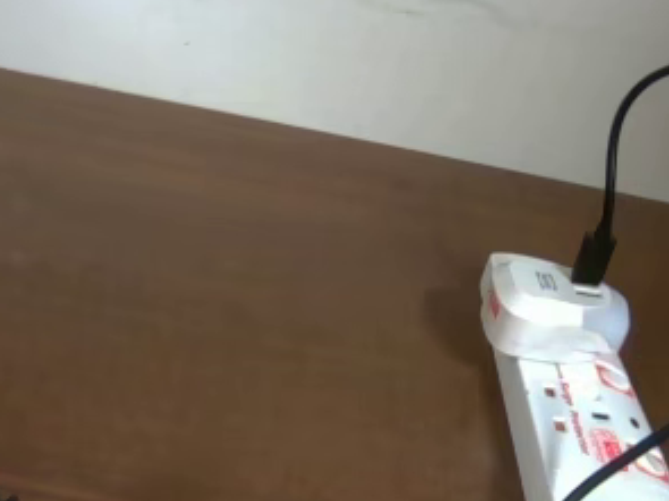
**is pixel (225, 39) closer than 1000 mm to the camera
Yes or no?**
yes

**I want to know how far pixel (663, 171) is from the camera.**
about 641 mm

**Tell me which of pixel (200, 257) and pixel (189, 345) is more distant from the lens.**
pixel (200, 257)

**Who's closer to the camera, pixel (606, 293) or pixel (645, 320)?**
pixel (606, 293)

